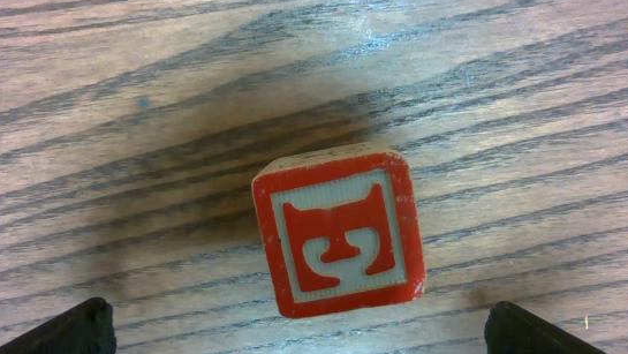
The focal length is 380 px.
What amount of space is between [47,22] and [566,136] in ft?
0.456

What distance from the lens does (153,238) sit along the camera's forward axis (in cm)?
10.4

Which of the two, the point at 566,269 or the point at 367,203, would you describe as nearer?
the point at 367,203

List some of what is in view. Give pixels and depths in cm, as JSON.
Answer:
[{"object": "red-faced cube", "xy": [339, 231], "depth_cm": 7.1}]

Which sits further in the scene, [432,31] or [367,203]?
[432,31]

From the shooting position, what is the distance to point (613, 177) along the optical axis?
10.0 centimetres

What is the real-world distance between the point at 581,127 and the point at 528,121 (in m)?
0.014

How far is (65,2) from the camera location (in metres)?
0.096

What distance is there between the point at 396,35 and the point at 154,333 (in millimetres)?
107

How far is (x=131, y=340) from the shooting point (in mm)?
108

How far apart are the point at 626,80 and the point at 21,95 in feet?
0.522

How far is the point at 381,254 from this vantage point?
0.072 metres

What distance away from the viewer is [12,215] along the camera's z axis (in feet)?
0.340

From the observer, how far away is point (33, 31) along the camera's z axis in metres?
0.097

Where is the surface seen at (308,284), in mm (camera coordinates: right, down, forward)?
(-1, 21, 73)

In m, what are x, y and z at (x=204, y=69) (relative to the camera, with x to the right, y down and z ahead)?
(-0.029, -0.028, 0.098)

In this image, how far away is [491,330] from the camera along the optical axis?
0.309ft
